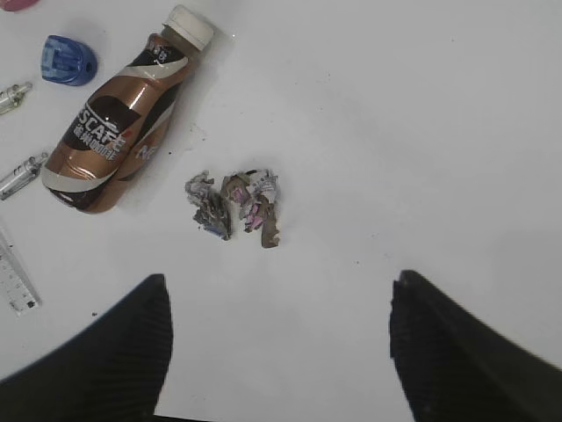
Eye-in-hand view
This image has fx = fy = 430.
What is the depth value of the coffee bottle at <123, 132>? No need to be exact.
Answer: Estimated at 30cm.
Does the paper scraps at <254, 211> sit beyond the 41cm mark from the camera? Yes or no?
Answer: No
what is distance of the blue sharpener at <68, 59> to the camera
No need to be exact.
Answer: 34cm.
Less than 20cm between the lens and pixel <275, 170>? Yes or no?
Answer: No
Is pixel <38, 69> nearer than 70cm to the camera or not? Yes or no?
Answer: Yes
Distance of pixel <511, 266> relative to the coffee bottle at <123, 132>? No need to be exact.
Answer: About 30cm.
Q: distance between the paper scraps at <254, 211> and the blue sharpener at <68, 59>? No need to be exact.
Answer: 19cm or so.
